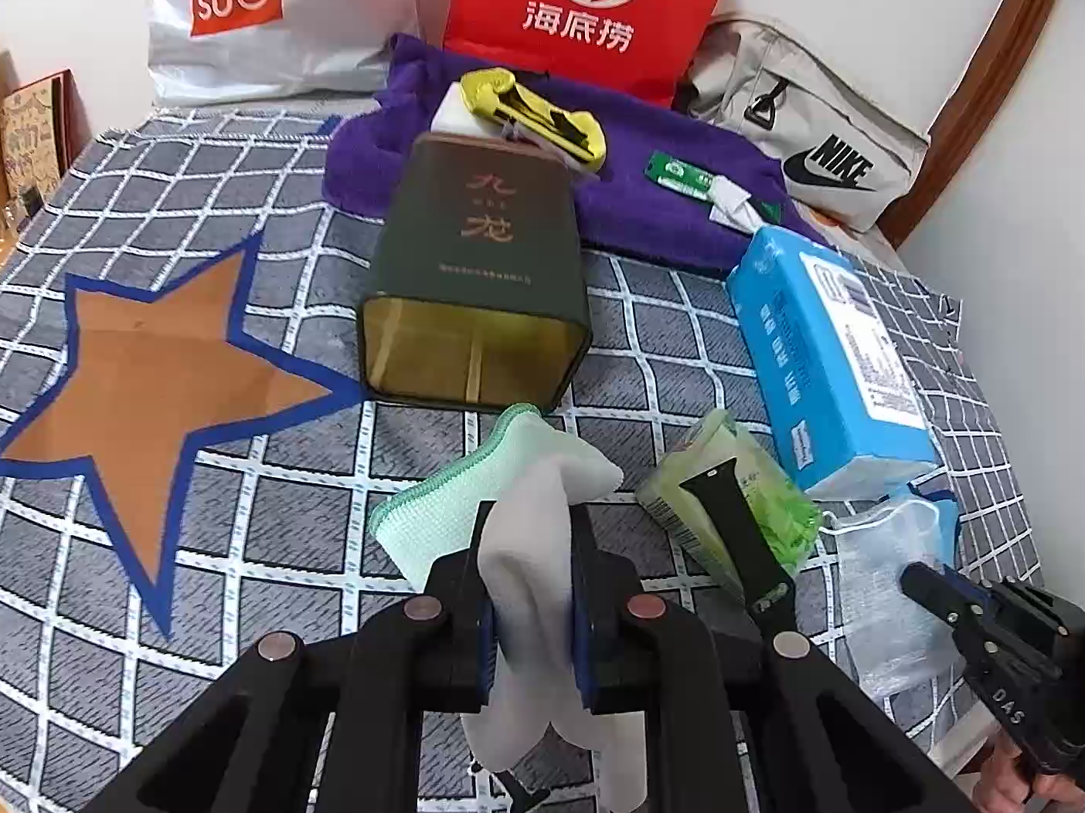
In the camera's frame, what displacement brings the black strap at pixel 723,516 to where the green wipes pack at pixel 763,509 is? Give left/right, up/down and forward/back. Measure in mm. right by 22, up by 0, forward by 7
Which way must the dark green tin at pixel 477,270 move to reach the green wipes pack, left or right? right
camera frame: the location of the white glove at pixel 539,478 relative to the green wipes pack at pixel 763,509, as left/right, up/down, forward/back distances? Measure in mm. left by 98, up by 31, back by 83
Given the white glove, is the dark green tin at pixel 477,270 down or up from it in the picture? up
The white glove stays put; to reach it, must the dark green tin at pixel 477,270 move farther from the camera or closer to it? closer
